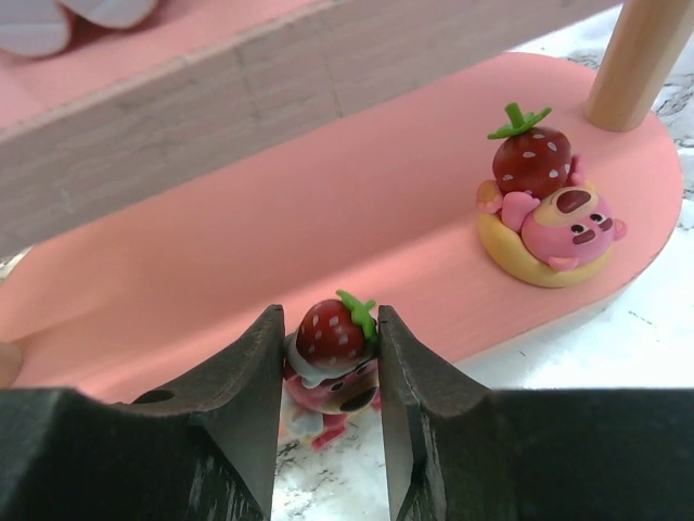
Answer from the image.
Would the strawberry figurine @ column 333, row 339 turn out too wide for fingers spreading to 2 centimeters?
(A) Yes (B) No
(A)
The strawberry toy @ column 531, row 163 is where the strawberry figurine has to end up. Which way does it move, left or right?
(A) left (B) right
(B)
In the image, is the strawberry toy down or up with respect to the strawberry figurine?
(A) up (B) down
(A)
